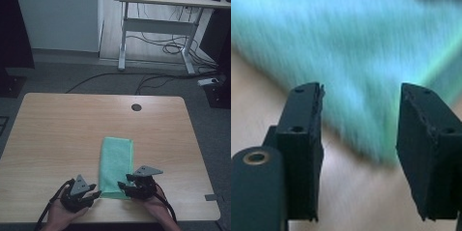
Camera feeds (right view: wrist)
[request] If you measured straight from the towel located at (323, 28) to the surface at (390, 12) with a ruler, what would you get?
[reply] Looks like 1.4 in.
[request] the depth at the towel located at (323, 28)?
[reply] 6.1 in.
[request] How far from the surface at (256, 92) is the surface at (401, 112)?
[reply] roughly 3.0 in
